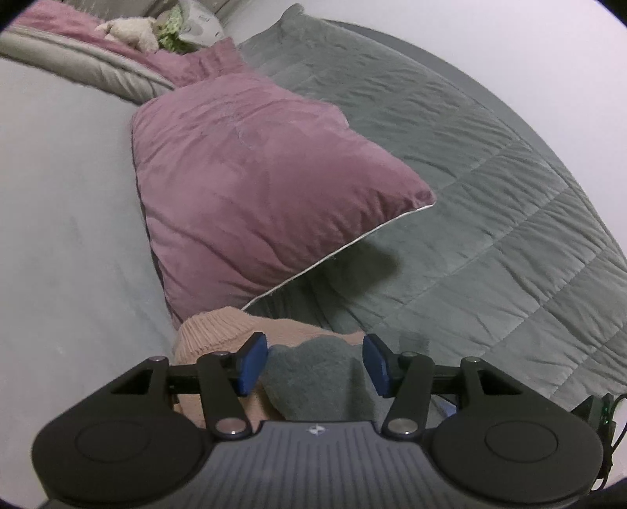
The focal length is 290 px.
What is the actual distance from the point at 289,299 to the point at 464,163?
0.42m

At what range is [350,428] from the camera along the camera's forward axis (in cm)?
6.0

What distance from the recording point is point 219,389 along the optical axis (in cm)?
7.7

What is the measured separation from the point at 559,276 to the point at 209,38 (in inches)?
67.62

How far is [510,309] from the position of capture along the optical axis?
15.20 inches

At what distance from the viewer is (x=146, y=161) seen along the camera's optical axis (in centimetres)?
43.1

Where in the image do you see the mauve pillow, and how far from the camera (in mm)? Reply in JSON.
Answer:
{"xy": [255, 188], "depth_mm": 344}

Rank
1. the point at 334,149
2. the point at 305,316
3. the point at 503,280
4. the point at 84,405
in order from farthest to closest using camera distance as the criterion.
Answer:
1. the point at 305,316
2. the point at 503,280
3. the point at 334,149
4. the point at 84,405

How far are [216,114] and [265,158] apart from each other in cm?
17.5

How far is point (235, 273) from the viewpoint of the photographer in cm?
34.5

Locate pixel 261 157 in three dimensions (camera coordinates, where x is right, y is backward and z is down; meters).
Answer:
(-0.070, -0.358, -0.150)

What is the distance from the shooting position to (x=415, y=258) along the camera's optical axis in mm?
464

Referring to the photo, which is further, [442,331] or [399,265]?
[399,265]

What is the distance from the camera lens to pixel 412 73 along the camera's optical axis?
1.925 ft

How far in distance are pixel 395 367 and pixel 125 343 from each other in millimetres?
317

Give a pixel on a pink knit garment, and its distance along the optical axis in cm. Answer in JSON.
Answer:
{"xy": [213, 327], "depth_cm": 18.7}

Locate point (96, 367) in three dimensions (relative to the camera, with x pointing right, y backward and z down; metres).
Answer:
(-0.235, -0.239, 0.103)

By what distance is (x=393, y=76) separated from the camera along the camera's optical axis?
608 millimetres

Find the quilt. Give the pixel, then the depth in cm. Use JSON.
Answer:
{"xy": [489, 204], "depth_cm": 44.5}

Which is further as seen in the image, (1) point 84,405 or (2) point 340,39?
(2) point 340,39
